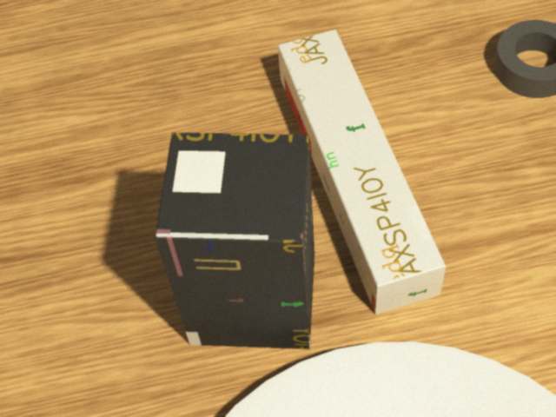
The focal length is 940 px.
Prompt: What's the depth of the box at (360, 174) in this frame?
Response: 22.9 inches

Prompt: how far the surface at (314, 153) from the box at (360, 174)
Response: 2.1 inches

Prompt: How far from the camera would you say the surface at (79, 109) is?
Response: 26.4 inches

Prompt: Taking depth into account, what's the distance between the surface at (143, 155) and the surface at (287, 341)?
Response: 7.0 inches

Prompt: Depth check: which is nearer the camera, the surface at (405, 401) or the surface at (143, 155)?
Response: The surface at (405, 401)

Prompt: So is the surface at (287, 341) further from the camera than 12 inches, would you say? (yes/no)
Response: Yes

